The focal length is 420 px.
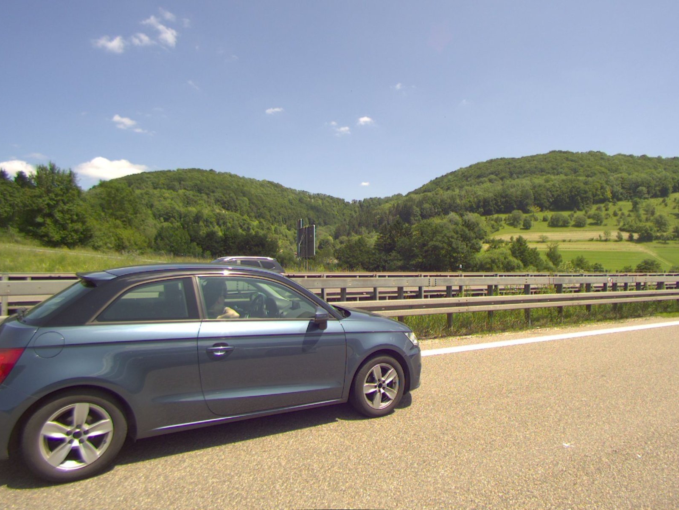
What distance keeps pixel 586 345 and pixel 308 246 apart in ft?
74.5

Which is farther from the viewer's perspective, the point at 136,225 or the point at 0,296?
the point at 136,225

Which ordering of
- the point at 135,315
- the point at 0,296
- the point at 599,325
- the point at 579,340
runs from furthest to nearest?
the point at 599,325 → the point at 579,340 → the point at 135,315 → the point at 0,296

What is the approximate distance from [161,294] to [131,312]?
0.89 metres

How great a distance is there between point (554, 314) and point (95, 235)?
59284 mm

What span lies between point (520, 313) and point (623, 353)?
3776 millimetres

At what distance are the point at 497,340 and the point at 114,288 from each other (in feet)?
21.3

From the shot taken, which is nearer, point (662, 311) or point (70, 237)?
point (662, 311)

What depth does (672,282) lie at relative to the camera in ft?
53.4

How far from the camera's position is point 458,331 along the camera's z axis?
9146mm

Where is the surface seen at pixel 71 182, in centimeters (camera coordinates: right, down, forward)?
(-3393, -873, 5344)

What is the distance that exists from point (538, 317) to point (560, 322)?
1.69ft

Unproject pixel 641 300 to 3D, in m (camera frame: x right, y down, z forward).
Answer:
(9.88, 1.43, 13.53)

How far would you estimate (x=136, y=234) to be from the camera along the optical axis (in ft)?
206

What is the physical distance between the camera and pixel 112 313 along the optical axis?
2.95m

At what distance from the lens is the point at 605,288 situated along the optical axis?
13.6 m

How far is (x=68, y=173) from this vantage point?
53.1 m

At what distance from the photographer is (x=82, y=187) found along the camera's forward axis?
56.6 meters

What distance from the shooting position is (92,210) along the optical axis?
60583 mm

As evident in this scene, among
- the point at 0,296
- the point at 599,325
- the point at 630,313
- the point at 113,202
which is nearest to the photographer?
the point at 0,296

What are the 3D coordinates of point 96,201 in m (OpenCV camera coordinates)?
(-36.18, -7.65, 62.84)

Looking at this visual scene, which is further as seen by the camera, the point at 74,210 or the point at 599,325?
the point at 74,210

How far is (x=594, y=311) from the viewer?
39.1 feet
